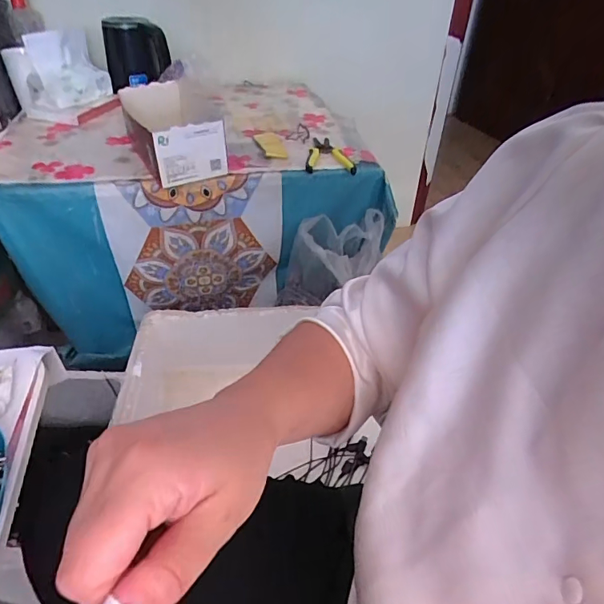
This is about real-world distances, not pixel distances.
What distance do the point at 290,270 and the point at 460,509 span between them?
0.838m

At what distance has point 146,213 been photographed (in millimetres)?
808

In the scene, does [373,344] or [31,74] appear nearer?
[373,344]

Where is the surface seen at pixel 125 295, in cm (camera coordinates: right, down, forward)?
(-35.2, -1.2, 91.4)

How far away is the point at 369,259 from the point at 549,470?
76.1 cm

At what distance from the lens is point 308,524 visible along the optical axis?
0.460 metres

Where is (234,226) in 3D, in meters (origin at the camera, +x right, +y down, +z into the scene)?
(-0.129, -0.145, 0.877)

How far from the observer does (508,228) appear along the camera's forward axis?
252 mm

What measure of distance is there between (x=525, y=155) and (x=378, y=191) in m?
0.664

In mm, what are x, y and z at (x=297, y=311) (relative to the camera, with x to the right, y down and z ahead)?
(-9, 18, 888)

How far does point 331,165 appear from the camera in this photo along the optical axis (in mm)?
863

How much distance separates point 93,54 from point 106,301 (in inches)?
29.92

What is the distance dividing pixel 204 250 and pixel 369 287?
0.588 m

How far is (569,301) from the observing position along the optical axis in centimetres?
22.6

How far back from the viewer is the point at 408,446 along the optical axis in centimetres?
28.6

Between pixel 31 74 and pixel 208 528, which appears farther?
pixel 31 74

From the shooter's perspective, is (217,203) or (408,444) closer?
(408,444)

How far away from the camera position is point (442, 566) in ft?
0.794

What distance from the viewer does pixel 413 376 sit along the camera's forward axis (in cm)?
29.0

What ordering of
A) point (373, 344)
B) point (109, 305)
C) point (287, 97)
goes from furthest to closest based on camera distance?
point (287, 97)
point (109, 305)
point (373, 344)

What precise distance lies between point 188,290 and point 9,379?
51.2 centimetres

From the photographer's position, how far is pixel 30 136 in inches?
35.75

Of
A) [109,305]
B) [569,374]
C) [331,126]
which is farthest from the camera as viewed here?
[331,126]
